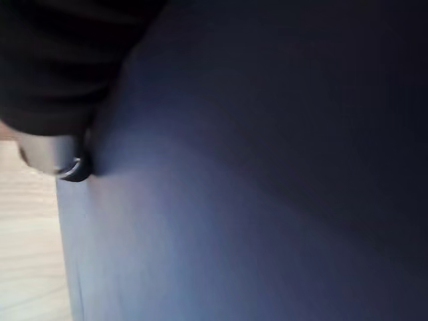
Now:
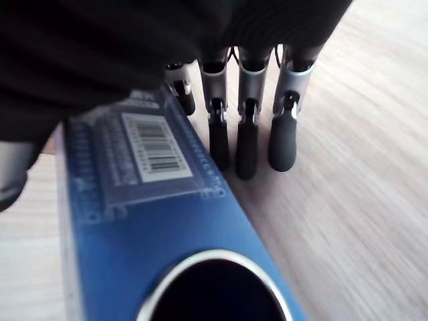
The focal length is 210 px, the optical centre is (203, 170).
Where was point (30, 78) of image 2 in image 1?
moved
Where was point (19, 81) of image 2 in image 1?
moved
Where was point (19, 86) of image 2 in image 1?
moved
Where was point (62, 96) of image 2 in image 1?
moved
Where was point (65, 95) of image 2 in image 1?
moved
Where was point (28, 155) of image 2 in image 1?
moved
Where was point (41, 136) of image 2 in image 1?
moved
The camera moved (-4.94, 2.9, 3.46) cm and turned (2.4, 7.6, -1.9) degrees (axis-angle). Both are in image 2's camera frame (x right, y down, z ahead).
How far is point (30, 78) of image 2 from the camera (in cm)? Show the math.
In image 1: it moved, so can't triangulate
Depth by eye ≈ 7.6 cm
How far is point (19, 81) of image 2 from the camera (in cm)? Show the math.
In image 1: it moved, so can't triangulate
Depth by eye ≈ 7.6 cm
